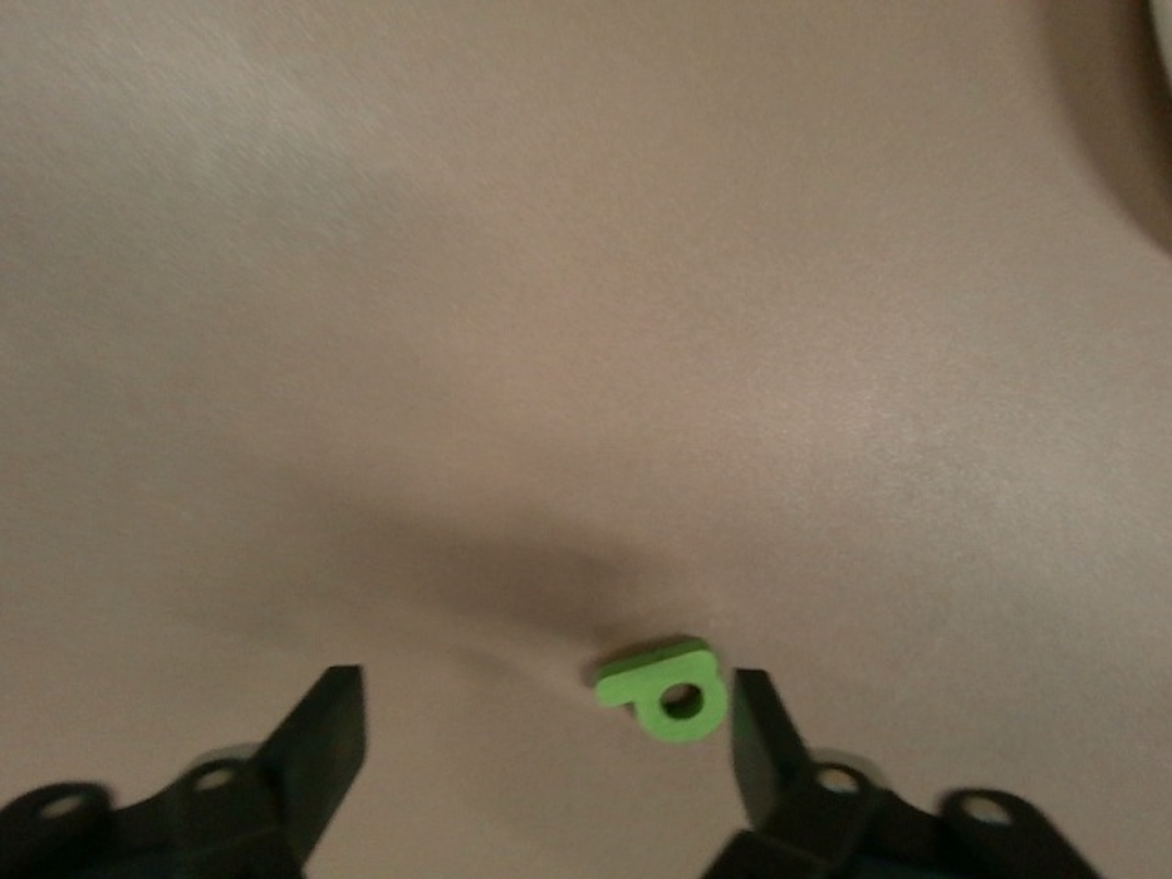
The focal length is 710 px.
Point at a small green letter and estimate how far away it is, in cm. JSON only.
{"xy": [636, 682], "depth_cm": 18.0}
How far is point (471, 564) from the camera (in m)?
0.183
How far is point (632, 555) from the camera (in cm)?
18.3
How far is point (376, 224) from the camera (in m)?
0.169
